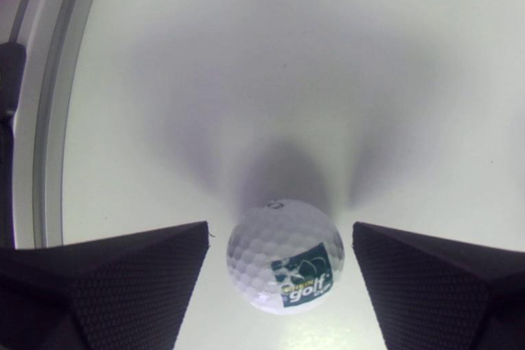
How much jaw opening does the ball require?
roughly 1.6 inches
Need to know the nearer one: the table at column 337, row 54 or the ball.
the ball
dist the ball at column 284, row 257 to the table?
roughly 3.5 inches
